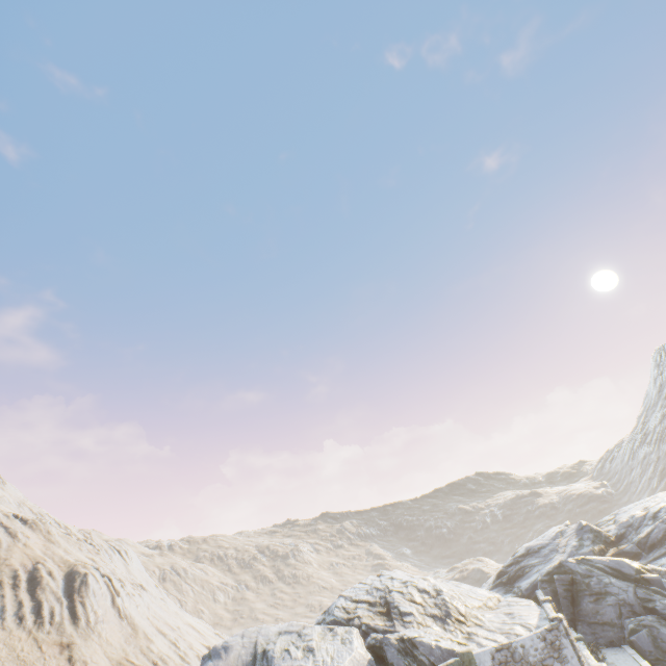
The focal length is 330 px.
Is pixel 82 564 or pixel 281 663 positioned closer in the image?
pixel 281 663

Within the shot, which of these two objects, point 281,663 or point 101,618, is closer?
point 281,663

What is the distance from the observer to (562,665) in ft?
55.0

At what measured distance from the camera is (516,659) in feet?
54.3

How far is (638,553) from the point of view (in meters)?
29.0

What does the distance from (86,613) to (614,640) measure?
141 feet

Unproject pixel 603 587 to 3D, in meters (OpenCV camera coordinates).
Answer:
(19.23, 18.12, 23.72)

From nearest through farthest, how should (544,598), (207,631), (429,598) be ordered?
(544,598) < (429,598) < (207,631)

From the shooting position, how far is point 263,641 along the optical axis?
2002 centimetres

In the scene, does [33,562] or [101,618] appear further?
[33,562]

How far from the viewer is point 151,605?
3969 centimetres

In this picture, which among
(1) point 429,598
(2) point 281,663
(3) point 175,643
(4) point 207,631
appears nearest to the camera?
(2) point 281,663

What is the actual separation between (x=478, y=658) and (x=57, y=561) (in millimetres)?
43574

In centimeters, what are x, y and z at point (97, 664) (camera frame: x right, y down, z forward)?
(-1907, 2681, 2694)

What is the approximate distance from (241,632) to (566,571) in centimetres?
2466

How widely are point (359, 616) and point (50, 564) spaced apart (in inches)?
1358

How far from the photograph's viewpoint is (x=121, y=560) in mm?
63438

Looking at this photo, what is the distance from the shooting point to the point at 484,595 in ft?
96.8

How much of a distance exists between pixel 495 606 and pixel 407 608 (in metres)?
9.66

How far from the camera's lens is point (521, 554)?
34.8 m

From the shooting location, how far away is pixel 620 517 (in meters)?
35.3

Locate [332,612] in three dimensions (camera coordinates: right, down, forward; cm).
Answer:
(-4, 2073, 2470)

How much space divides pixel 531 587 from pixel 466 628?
33.8 ft
